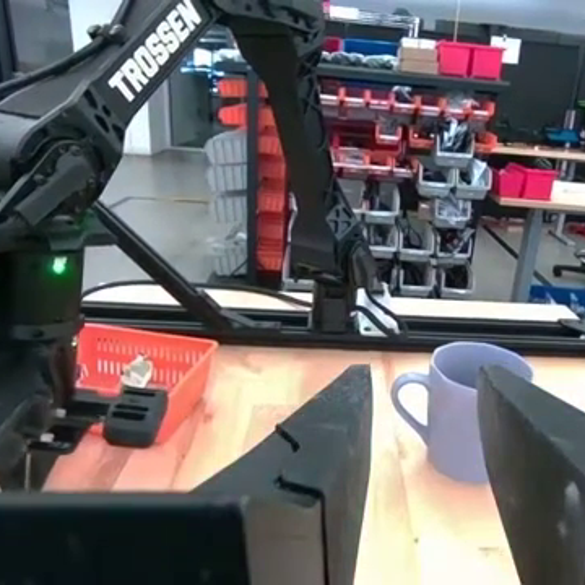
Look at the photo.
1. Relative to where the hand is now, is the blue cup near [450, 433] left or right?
right
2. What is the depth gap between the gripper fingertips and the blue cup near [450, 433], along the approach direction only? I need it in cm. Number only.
27.2
